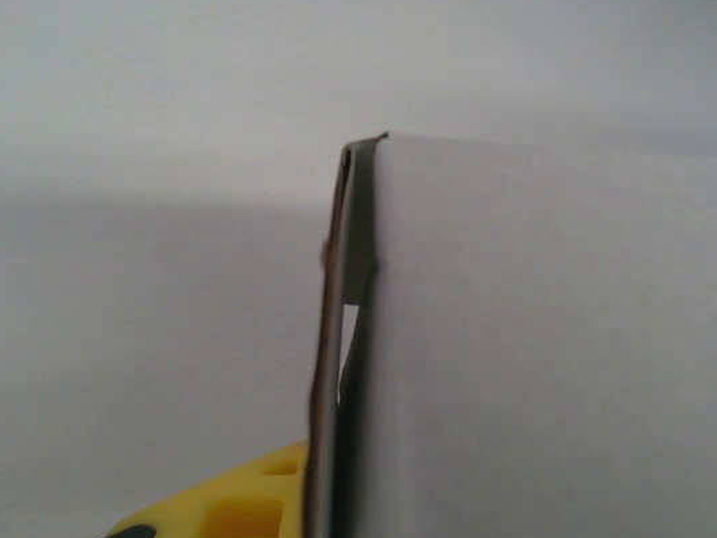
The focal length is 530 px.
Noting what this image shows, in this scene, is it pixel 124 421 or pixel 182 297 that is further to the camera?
pixel 182 297

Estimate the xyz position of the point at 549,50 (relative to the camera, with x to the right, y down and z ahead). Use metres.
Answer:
(0.155, -0.178, 0.436)

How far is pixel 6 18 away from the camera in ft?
0.781

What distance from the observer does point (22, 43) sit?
0.770ft

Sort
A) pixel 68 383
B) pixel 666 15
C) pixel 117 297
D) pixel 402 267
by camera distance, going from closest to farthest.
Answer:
1. pixel 402 267
2. pixel 68 383
3. pixel 117 297
4. pixel 666 15

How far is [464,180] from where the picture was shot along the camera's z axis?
0.250 feet

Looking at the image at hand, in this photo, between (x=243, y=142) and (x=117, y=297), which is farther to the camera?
(x=243, y=142)

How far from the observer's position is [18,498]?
156 mm

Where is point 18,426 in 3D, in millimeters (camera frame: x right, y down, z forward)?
(-110, 51, 165)

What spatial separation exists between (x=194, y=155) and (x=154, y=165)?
20 mm

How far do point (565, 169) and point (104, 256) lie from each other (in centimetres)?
18.0

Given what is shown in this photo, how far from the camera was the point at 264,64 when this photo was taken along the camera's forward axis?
11.54 inches

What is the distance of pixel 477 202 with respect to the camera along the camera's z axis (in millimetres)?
73

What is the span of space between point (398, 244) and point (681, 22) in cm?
68.6

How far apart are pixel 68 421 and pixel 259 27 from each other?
9.36 inches

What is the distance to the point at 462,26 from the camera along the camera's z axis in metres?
0.400

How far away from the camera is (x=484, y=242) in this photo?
6.8cm
